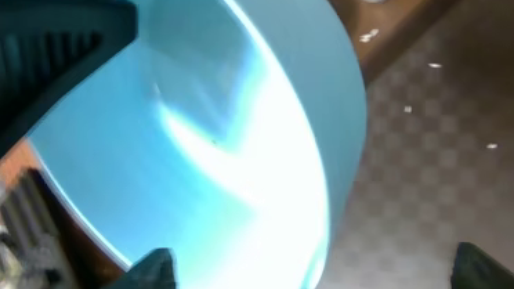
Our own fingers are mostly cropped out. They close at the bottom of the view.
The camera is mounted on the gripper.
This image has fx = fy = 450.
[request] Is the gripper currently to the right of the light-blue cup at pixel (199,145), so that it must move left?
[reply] Yes
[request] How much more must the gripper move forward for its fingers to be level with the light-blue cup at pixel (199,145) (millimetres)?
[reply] 83
